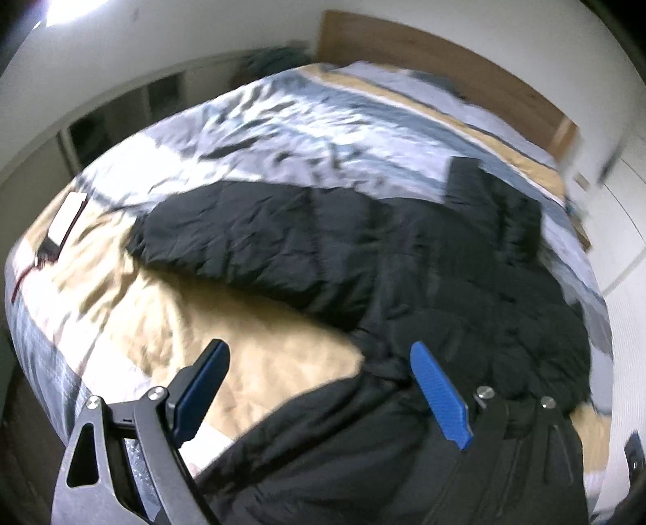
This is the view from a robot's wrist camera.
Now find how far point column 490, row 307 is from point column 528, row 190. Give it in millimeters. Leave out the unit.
841
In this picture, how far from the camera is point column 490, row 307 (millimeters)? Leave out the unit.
315
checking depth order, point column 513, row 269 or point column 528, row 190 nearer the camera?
point column 513, row 269
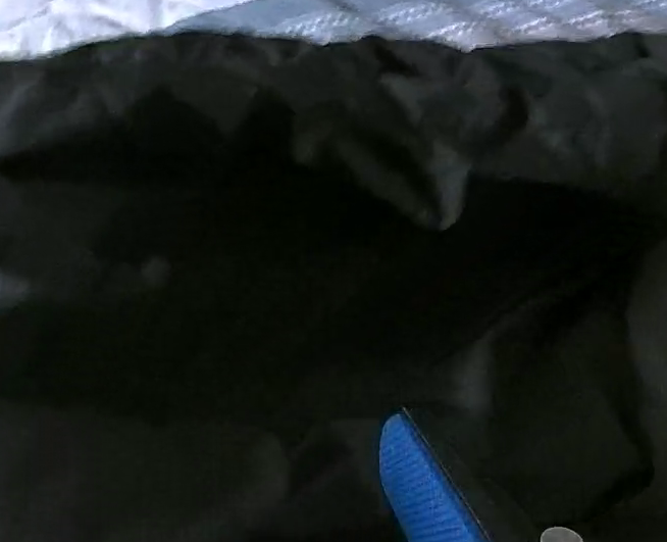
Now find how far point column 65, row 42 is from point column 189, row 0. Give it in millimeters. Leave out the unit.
112
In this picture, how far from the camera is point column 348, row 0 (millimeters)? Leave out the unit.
443
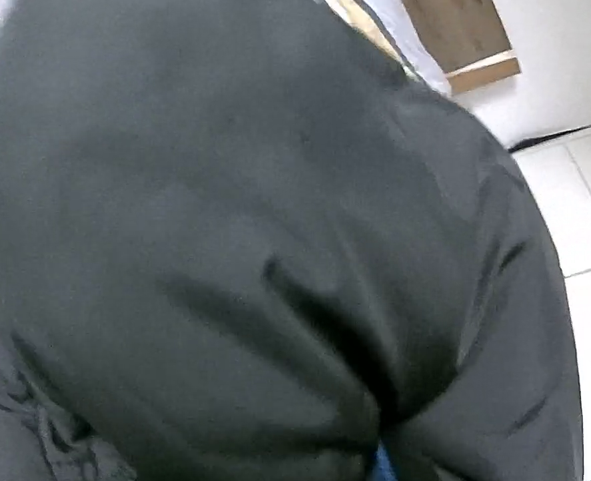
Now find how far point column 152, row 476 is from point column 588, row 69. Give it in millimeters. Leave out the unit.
2138
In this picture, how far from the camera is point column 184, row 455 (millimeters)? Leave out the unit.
79
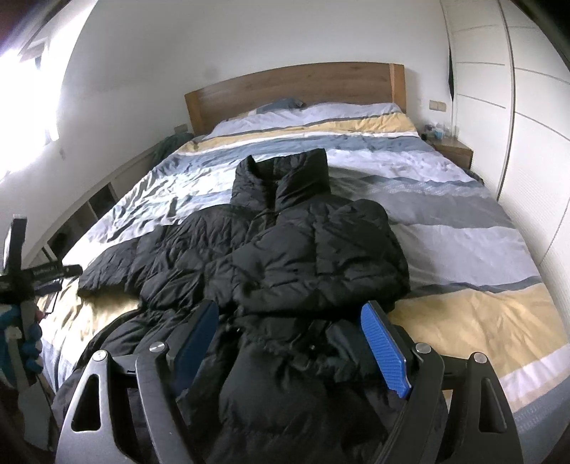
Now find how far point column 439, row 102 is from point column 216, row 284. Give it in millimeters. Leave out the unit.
2061
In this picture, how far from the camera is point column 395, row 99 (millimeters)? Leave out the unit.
1290
